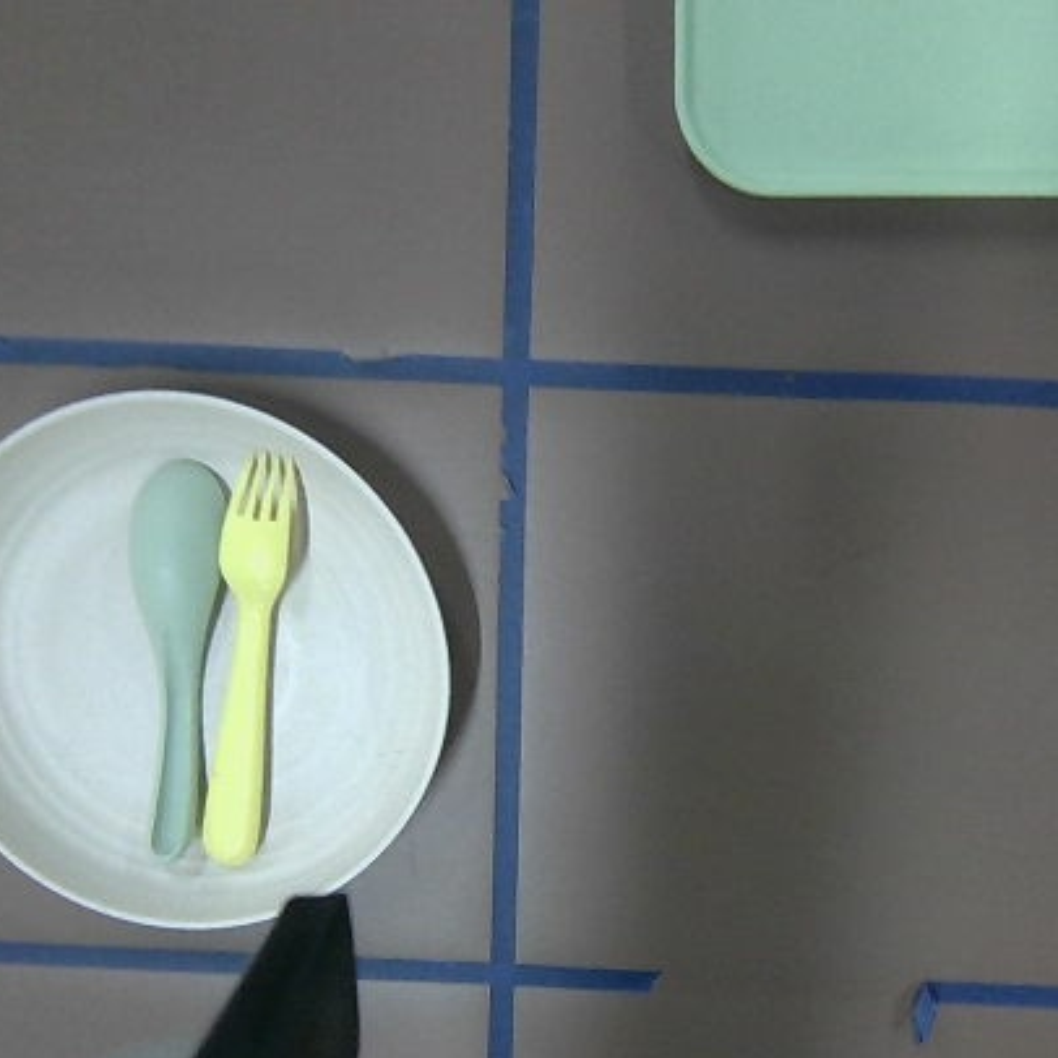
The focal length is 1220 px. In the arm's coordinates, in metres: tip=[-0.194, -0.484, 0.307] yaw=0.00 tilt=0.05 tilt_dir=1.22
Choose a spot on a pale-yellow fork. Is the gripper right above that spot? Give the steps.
Pale-yellow fork: at (248, 665)
Where the gripper would land: (663, 598)
Error right in the image ≈ -0.155 m
Error up in the image ≈ -0.021 m
Image right, in the arm's axes = (cos(yaw), sin(yaw)) = (cos(0.00), sin(0.00)) = (1.000, 0.000)
Image up, in the arm's axes = (-sin(yaw), cos(yaw)) = (0.000, 1.000)
Move = error right × image right + error up × image up = -0.155 × (1.000, 0.000) + (-0.021) × (0.000, 1.000) = (-0.155, -0.021) m
New position = tip + move = (-0.194, -0.484) + (-0.155, -0.021) = (-0.349, -0.505) m
Distance to move = √((-0.155)² + (-0.021)²) = 0.156 m
Lined up (within 0.02 m)? 0.156 ≥ 0.02, so no
